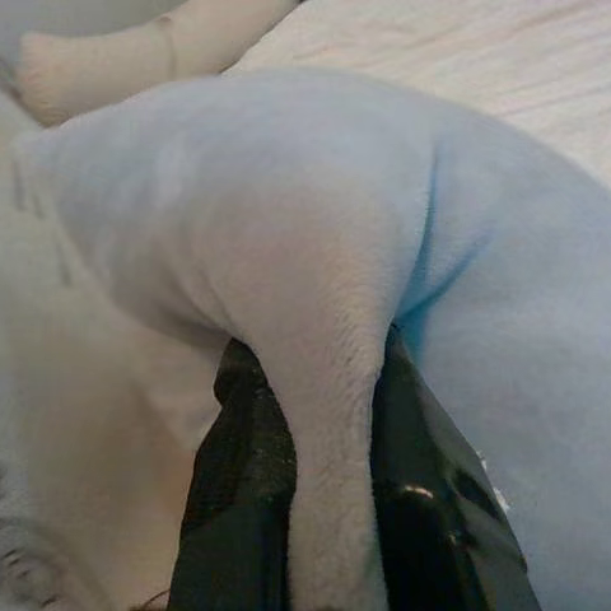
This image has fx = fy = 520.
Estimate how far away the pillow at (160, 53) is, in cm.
87.6
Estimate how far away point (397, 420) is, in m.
0.06
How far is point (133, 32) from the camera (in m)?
0.89
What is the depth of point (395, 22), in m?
0.70
